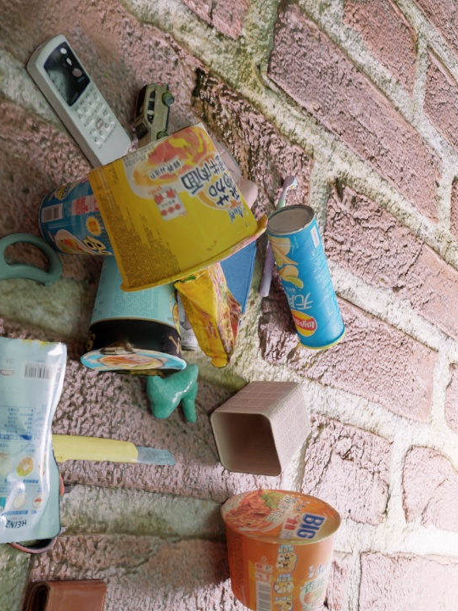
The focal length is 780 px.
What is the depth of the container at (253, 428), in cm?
102.4
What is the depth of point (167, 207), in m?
0.627
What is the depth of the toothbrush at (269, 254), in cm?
112.0
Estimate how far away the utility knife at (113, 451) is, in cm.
85.3
